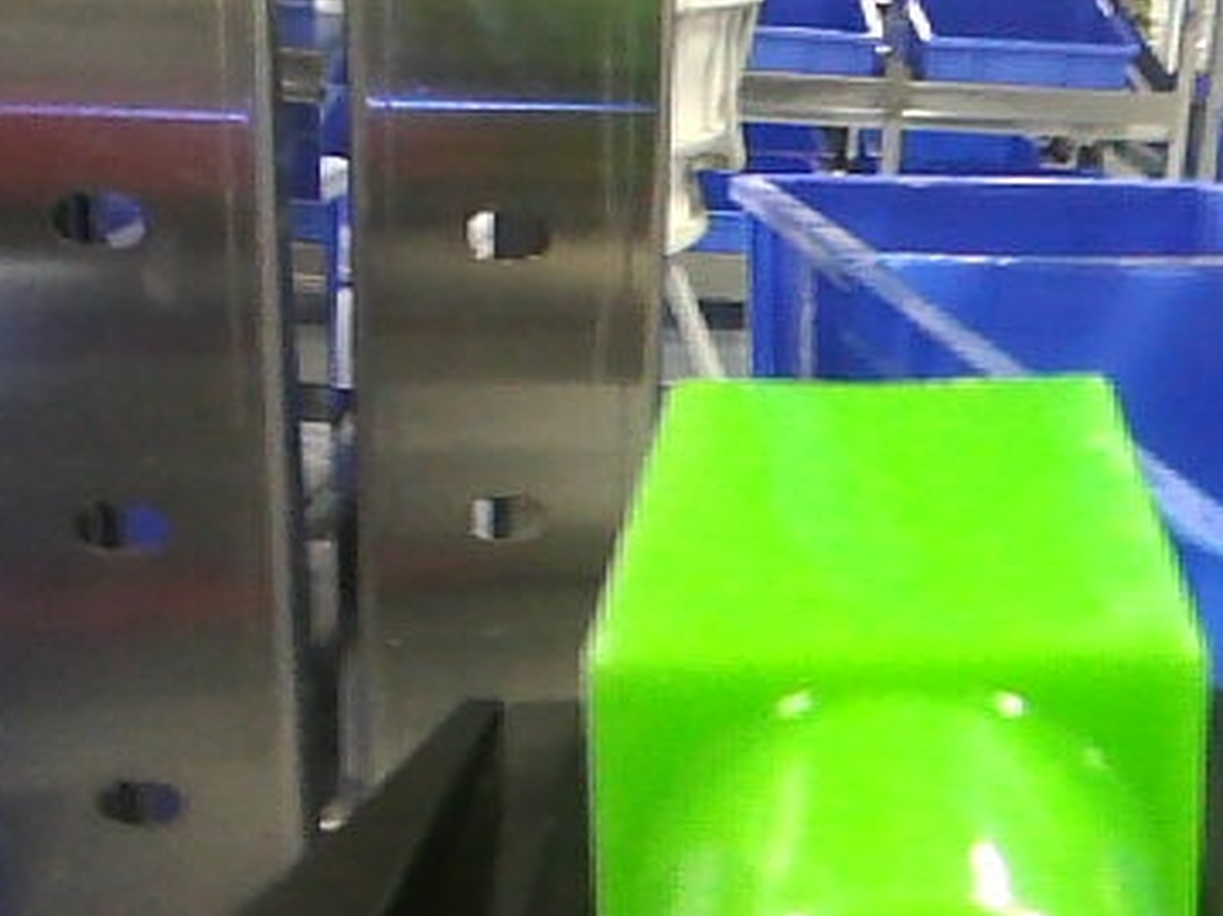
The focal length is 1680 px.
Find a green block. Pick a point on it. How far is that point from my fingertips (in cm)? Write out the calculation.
Where the fingertips would meet: pixel (860, 750), depth ≈ 12.0 cm
Green block: pixel (897, 587), depth ≈ 9.5 cm
Forward = object depth - fingertip depth = 9.5 - 12.0 = -2.5 cm
Right of the fingertips ≈ 0.2 cm
Down from the fingertips ≈ -1.6 cm
Straight-line distance = √(forward² + right² + down²) = √((-2.5)² + 0.2² + (-1.6)²) = 3.0 cm
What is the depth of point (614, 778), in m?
0.089
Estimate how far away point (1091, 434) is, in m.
0.115
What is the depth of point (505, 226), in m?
0.254
